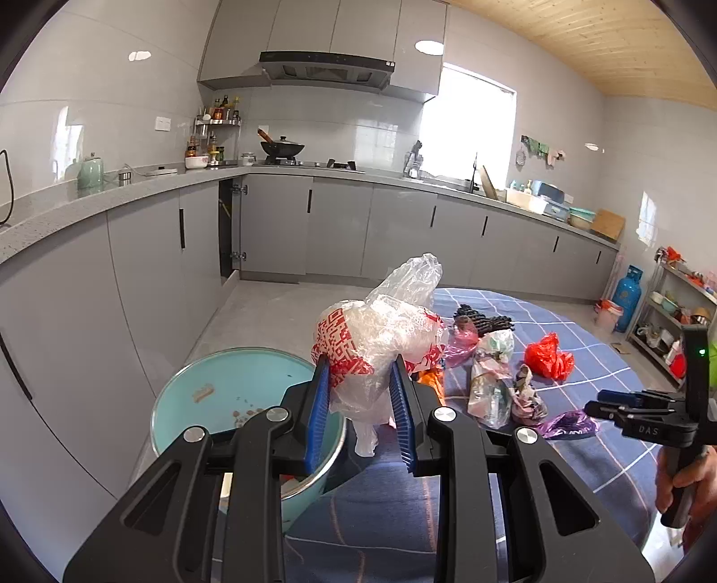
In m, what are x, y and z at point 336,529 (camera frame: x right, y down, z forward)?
(-0.021, 0.216, 0.186)

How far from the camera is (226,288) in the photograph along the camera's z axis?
153.2 cm

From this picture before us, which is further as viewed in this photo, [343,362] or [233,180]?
[233,180]

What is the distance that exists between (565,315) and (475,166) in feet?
5.10

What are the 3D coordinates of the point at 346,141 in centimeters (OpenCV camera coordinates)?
(-10.0, -122.4, 197.1)

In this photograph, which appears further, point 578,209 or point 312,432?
point 578,209

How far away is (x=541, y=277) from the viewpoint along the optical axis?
2.09 metres

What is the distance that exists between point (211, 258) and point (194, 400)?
3.491ft

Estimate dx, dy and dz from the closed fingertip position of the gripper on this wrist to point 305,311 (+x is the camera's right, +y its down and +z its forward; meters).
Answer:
(-0.310, 0.065, 1.460)

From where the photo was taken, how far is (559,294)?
2.21 metres

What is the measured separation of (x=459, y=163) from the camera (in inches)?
84.42

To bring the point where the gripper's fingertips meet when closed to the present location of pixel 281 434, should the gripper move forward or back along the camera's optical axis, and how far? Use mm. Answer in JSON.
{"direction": "back", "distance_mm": 60}

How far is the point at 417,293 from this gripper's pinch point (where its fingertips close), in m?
0.05

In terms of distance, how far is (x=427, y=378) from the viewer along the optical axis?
0.30 metres

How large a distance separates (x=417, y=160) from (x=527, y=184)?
1.14 metres

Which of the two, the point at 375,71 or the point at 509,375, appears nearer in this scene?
the point at 509,375

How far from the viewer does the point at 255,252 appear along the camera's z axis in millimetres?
1741

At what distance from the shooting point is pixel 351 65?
132.2cm

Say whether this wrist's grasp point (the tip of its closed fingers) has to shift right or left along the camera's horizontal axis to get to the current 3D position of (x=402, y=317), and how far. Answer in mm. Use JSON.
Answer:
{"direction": "right", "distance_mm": 20}

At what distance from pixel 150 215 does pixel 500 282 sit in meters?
2.30

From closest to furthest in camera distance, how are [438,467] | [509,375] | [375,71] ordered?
[438,467] < [509,375] < [375,71]

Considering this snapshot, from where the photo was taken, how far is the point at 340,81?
168.1cm

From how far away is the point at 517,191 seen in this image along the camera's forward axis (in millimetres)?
1947

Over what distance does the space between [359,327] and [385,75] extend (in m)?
2.06

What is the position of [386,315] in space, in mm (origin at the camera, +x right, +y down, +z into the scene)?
(12, 9, 123)

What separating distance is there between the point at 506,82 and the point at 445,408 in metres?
3.01

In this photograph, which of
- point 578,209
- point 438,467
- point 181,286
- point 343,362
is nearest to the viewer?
point 438,467
